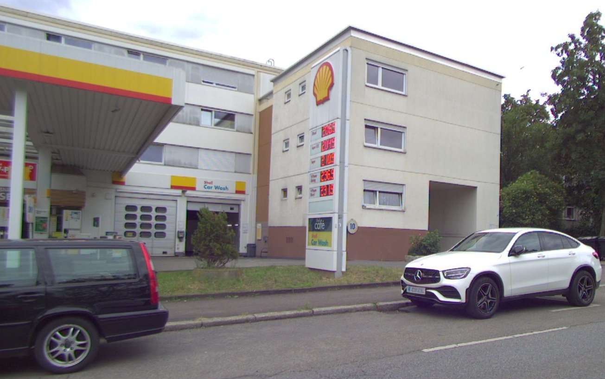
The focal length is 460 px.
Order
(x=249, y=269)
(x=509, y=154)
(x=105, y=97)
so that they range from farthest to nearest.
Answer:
(x=509, y=154), (x=105, y=97), (x=249, y=269)

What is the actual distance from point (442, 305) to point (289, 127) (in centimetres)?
1817

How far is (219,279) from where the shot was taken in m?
10.6

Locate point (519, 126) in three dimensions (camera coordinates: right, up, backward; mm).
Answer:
(19061, 5306, -38971)

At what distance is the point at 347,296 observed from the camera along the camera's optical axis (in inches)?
364

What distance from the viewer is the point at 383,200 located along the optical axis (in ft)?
70.5

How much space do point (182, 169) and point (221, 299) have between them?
22.1 m

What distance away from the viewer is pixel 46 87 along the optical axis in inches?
487

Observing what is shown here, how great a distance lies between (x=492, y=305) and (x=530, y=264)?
1101 millimetres

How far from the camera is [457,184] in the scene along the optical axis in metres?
24.7

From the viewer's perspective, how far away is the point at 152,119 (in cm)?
1510

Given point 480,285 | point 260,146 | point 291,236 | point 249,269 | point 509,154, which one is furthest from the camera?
point 509,154

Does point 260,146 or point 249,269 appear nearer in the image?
point 249,269

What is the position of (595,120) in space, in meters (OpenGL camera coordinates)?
(19.11, 4.38, -28.58)

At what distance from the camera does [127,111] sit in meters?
14.2

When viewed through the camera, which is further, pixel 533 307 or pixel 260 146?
pixel 260 146

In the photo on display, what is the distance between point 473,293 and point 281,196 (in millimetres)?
18871

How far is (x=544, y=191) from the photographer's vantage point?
31.9 metres

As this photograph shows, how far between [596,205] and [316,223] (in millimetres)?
25199

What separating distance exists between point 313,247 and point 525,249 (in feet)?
19.6

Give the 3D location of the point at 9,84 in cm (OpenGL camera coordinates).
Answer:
(-625, 213, -1061)

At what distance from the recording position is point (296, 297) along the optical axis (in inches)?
374

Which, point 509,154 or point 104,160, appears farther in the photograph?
point 509,154
